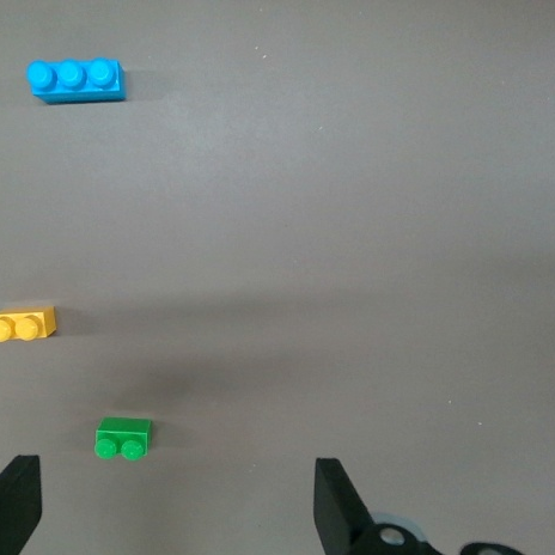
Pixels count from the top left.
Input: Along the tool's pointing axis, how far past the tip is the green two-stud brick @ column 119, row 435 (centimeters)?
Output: Looks like 38.5 centimeters.
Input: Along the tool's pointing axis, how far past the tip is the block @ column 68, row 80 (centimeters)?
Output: Looks like 33.9 centimeters.
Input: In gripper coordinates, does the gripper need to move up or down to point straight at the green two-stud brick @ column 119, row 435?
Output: You'd move down.
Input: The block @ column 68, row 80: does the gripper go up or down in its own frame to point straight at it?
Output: It's up.
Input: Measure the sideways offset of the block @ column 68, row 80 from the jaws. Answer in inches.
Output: My estimate is 5.4 inches left.
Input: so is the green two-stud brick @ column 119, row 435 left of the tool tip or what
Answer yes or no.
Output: yes
